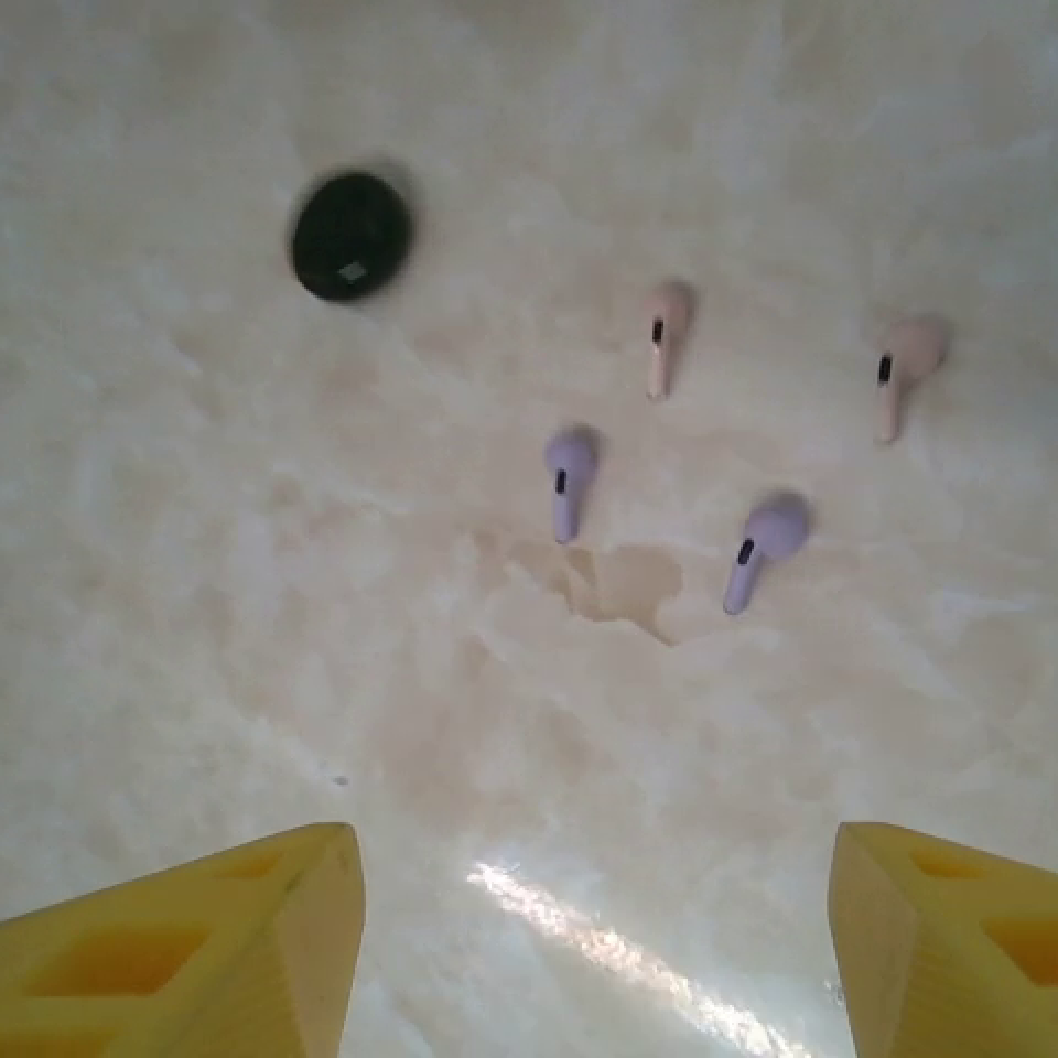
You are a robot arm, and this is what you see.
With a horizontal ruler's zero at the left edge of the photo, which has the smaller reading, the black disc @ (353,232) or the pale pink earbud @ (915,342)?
the black disc
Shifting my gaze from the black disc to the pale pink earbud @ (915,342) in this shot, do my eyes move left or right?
right
